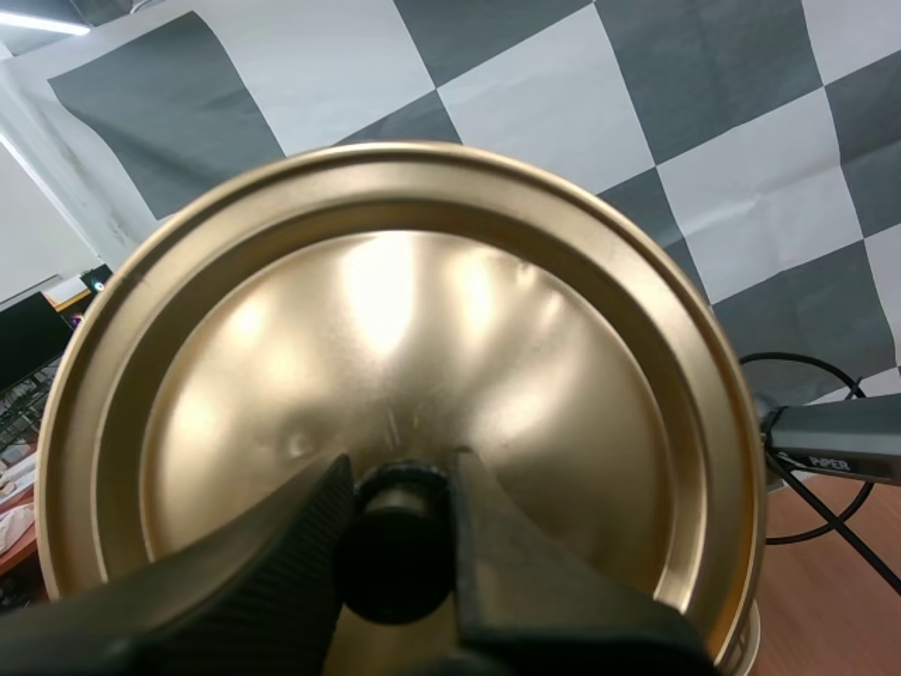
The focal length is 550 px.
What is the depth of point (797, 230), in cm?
54.5
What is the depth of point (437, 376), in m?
0.150
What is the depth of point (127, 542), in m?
0.147
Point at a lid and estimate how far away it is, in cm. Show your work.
Location: (373, 302)
Endpoints: (68, 351), (753, 418)
Span in pixels = sqrt((753 - 68)^2 + (418 - 351)^2) = 688 px
Physical span ≈ 18.0 cm
Distance = focal length * physical span / span in pixels = 550 * 18.0 / 688 = 14.4 cm
